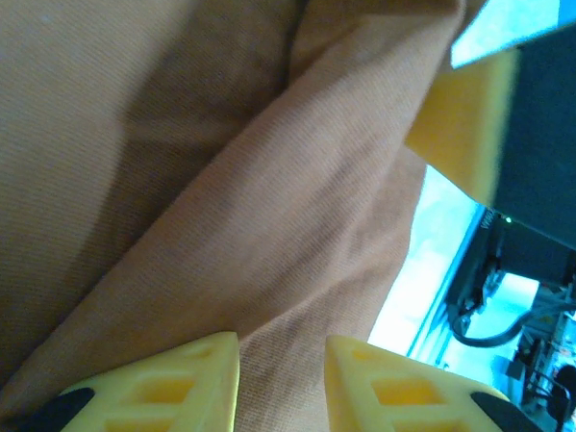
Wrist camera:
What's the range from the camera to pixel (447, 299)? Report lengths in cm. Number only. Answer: 31.1
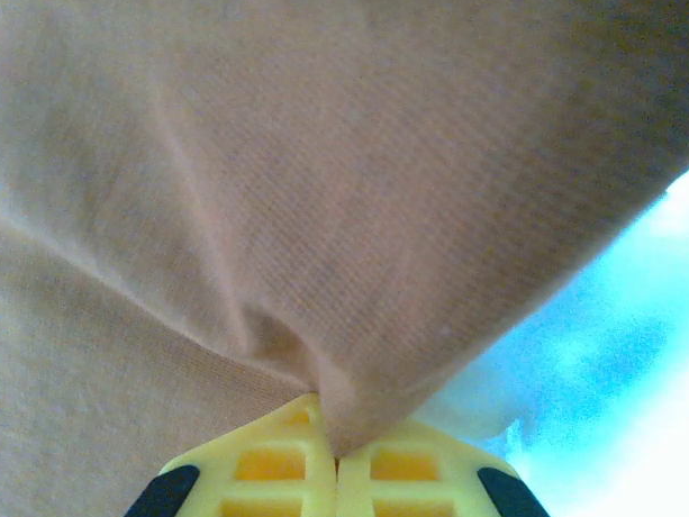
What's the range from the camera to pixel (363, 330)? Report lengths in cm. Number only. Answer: 6.9
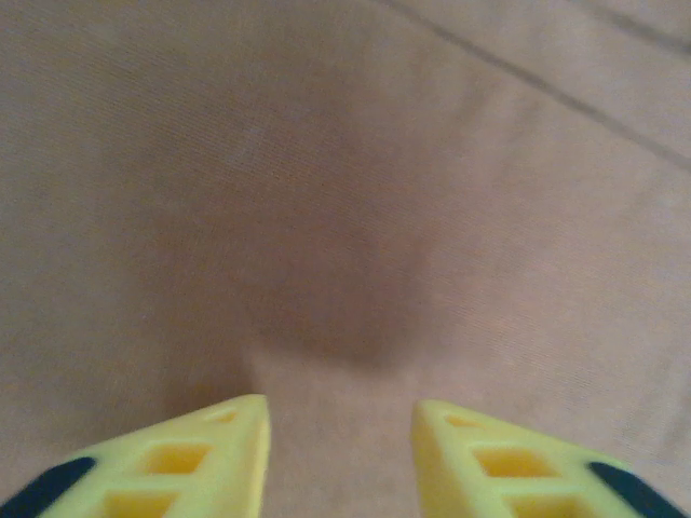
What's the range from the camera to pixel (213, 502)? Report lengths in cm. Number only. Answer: 5.8
